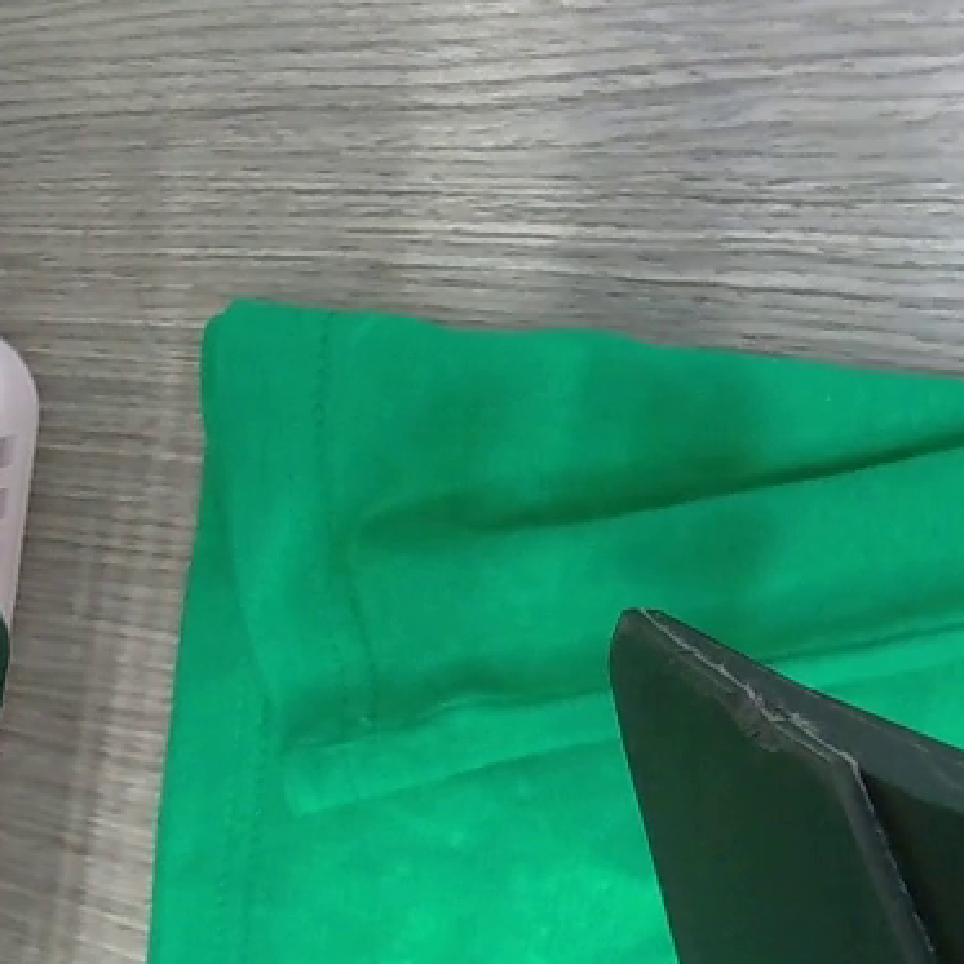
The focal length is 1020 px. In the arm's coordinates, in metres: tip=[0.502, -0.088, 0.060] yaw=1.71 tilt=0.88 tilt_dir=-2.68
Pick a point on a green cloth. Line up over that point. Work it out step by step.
Green cloth: at (409, 923)
Where the gripper would land: (394, 599)
Error right in the picture ≈ 0.001 m
Error up in the picture ≈ -0.063 m
Picture right, in the arm's axes = (cos(yaw), sin(yaw)) = (cos(1.71), sin(1.71)) = (-0.139, 0.990)
Picture up, in the arm's axes = (-sin(yaw), cos(yaw)) = (-0.990, -0.139)
Move = error right × picture right + error up × picture up = 0.001 × (-0.139, 0.990) + (-0.063) × (-0.990, -0.139) = (0.062, 0.010) m
New position = tip + move = (0.502, -0.088) + (0.062, 0.010) = (0.564, -0.078) m
Distance to move = √(0.062² + 0.010²) = 0.063 m
Lined up before moving (within 0.02 m)? 0.063 ≥ 0.02, so no
